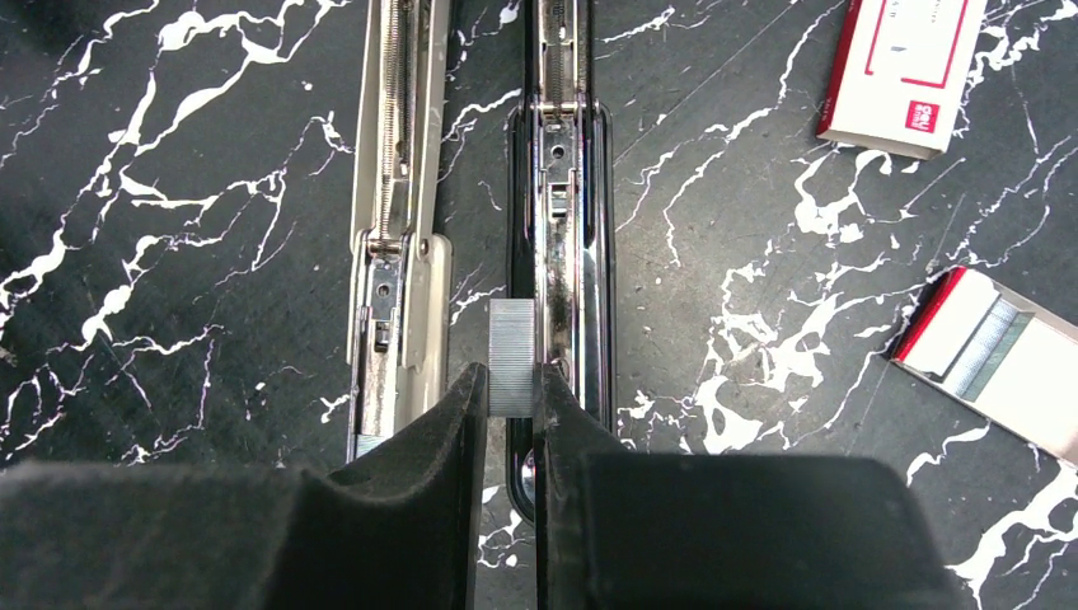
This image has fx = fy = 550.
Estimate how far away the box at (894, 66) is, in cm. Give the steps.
Actual span ≈ 4.1 cm
Edges: (836, 52), (963, 83)
Span in pixels = √((963 − 836)² + (83 − 52)²) = 131 px
Depth = focal length × actual span ÷ span in pixels = 550 × 4.1 ÷ 131 = 17.2 cm
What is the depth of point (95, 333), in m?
0.224
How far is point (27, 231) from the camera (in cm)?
22.6
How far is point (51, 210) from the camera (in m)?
0.224
